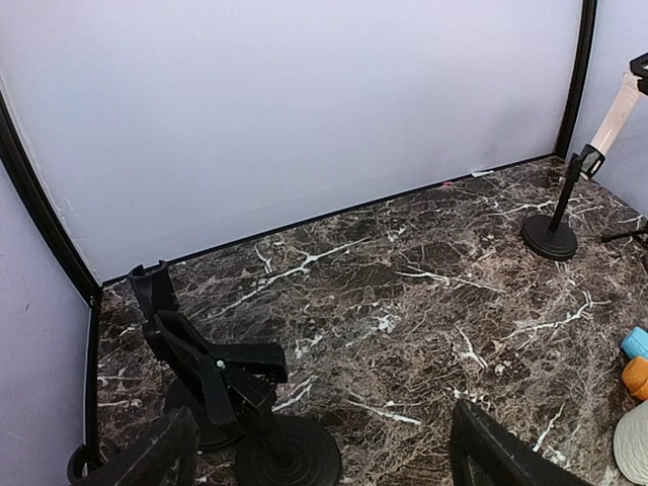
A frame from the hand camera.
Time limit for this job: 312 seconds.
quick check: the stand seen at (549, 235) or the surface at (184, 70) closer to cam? The surface at (184, 70)
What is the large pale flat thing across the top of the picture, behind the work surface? A white wall panel
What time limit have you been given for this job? 312 seconds
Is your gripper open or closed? Your gripper is open.
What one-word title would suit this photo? Stands
